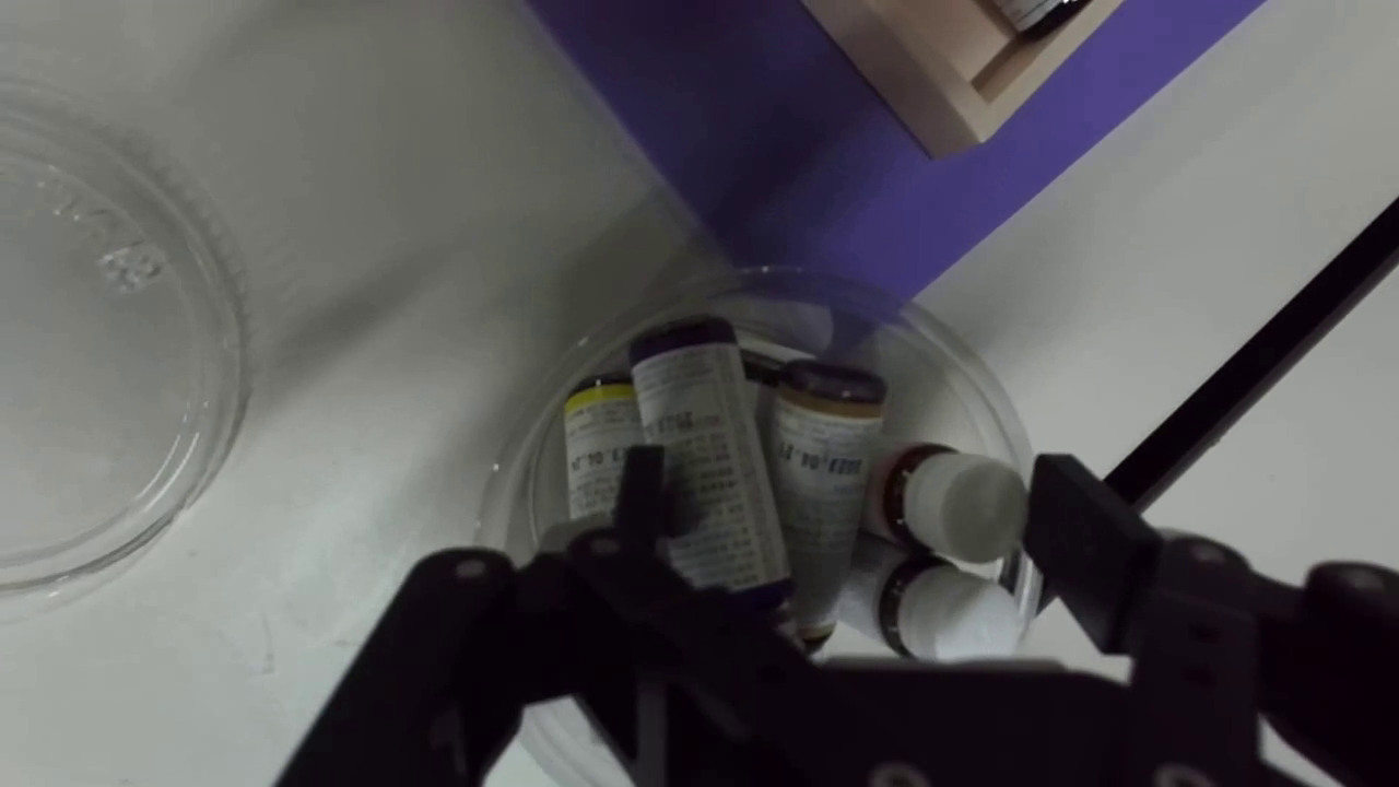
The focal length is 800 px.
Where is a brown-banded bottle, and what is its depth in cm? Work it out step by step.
Location: (826, 470)
Endpoints: (792, 614), (835, 364)
Span in the image = √((835 - 792)² + (614 - 364)²) = 254 px
True span ≈ 5.4 cm
Depth = focal length · true span / span in the image = 800 · 5.4 / 254 = 17.0 cm
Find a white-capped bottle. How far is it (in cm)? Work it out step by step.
Location: (967, 506)
Endpoints: (870, 482), (1025, 521)
Span in the image = √((1025 - 870)² + (521 - 482)²) = 160 px
True span ≈ 3.3 cm
Depth = focal length · true span / span in the image = 800 · 3.3 / 160 = 16.5 cm
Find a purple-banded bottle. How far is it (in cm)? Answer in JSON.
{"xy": [712, 459], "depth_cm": 16.2}
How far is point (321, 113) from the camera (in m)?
0.199
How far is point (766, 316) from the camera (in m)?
0.226
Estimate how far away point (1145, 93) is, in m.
0.244
